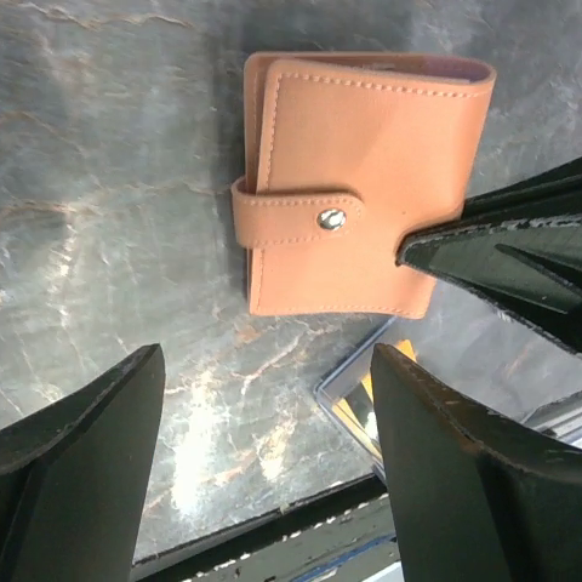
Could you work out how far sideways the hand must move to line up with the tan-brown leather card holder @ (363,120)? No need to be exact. 3cm right.
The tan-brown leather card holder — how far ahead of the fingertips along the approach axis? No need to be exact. 6cm.
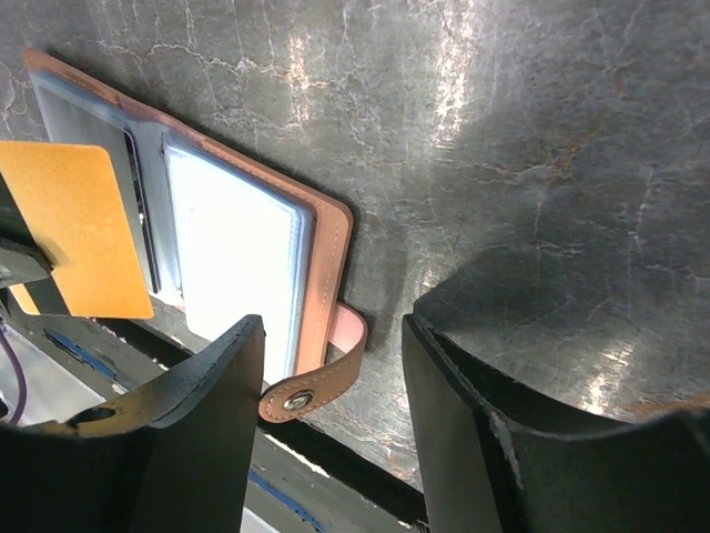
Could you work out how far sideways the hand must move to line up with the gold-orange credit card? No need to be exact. 10cm left.
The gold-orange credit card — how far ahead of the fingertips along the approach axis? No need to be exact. 4cm.
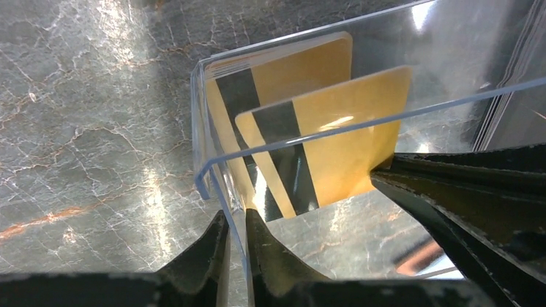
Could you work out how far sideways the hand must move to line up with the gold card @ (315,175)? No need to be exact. 3cm right.
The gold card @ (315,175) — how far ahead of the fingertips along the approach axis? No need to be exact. 1cm.
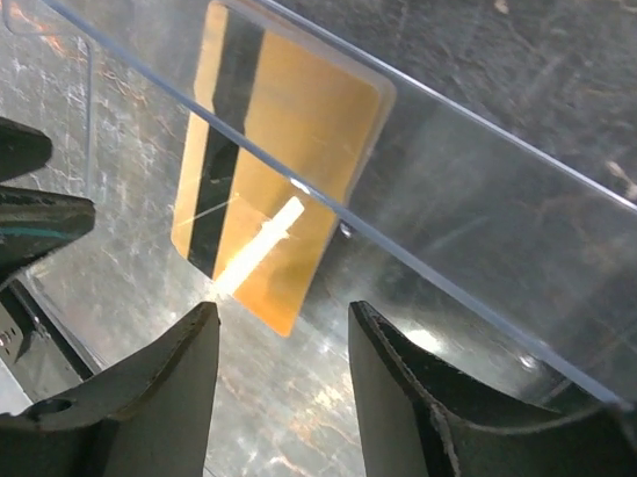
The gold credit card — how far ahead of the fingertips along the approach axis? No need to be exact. 5cm.
